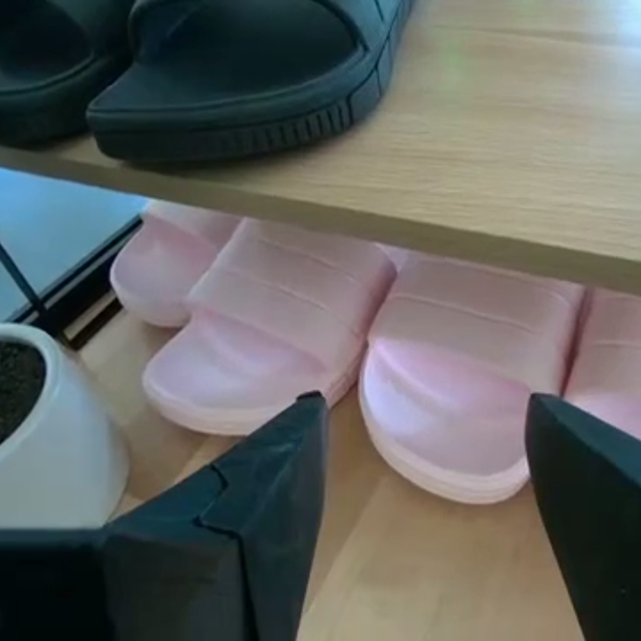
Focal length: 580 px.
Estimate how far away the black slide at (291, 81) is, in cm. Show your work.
Physical size ≈ 10.1 cm
Edge pixels: (118, 81), (390, 81)
Size in pixels = 390 - 118 = 272 px
Distance = focal length * physical size / size in pixels = 580 * 10.1 / 272 = 21.5 cm
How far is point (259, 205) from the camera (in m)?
0.20
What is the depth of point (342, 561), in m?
0.25
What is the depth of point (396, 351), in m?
0.28
